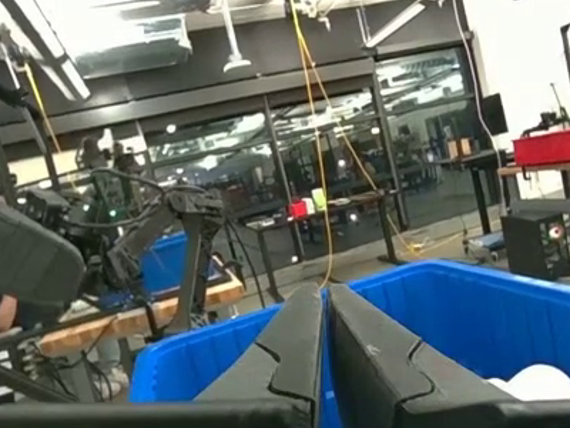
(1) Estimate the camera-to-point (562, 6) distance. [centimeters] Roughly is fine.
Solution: 443 centimetres
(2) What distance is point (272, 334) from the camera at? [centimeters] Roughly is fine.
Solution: 8 centimetres
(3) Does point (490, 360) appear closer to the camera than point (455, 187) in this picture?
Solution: yes
